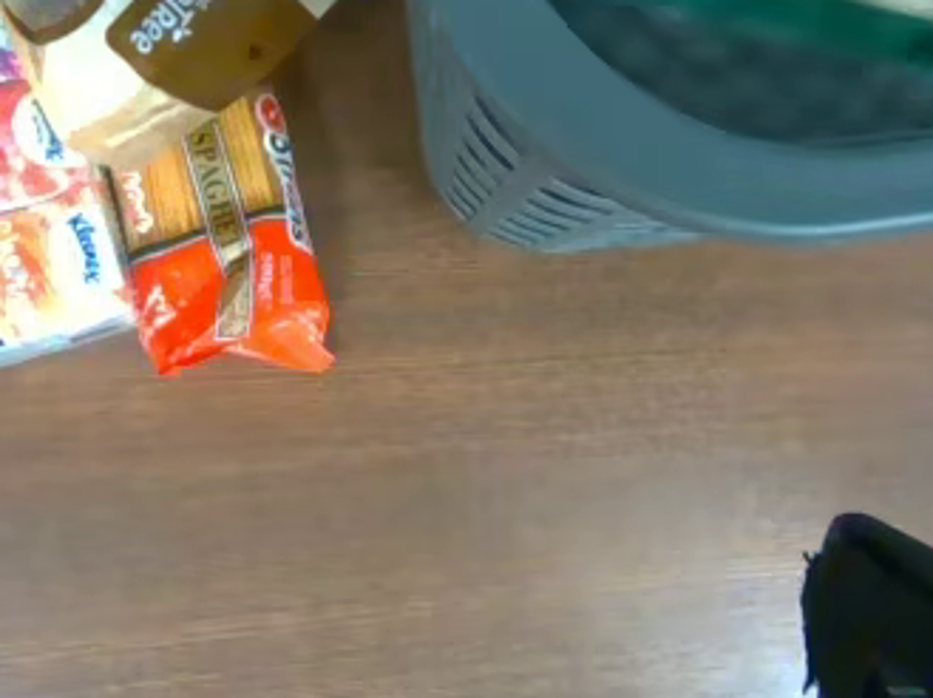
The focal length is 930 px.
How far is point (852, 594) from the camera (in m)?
0.089
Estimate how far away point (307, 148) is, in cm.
44.3
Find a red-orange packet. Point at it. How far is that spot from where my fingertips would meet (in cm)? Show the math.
Where the fingertips would meet: at (358, 573), depth ≈ 9.5 cm
Red-orange packet: at (228, 285), depth ≈ 38.4 cm
Forward = object depth − fingertip depth = 38.4 − 9.5 = 28.9 cm
Right of the fingertips ≈ -5.7 cm
Down from the fingertips ≈ -1.8 cm
Total distance = √(forward² + right² + down²) = √(28.9² + (-5.7)² + (-1.8)²) = 29.5 cm
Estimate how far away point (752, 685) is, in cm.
41.1
